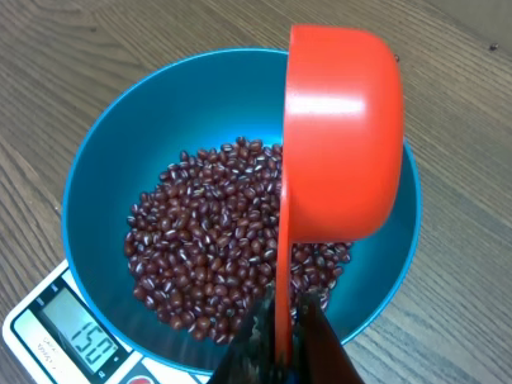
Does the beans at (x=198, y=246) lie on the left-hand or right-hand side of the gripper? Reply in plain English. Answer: With respect to the fingers, the beans at (x=198, y=246) is located on the left.
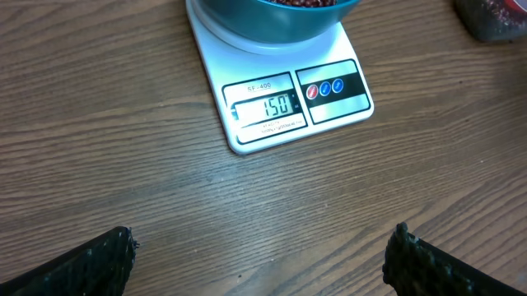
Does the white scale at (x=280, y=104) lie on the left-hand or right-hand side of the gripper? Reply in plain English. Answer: With respect to the fingers, the white scale at (x=280, y=104) is located on the right.
